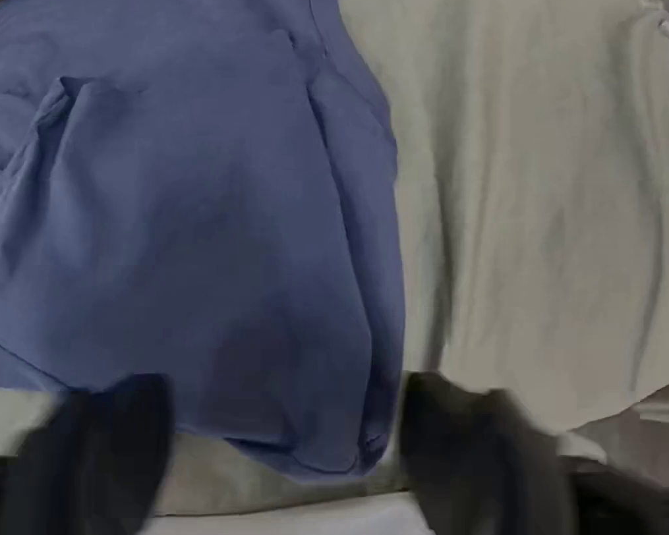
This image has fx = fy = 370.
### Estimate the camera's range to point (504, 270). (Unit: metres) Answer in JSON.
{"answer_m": 0.144}

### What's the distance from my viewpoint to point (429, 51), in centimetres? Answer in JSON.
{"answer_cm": 18.6}

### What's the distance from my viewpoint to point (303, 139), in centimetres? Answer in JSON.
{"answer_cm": 15.8}

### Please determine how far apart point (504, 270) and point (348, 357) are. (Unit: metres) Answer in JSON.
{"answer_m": 0.072}

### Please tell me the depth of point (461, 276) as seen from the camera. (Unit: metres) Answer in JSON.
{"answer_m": 0.143}

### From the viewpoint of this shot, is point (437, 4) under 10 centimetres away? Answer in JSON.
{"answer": false}

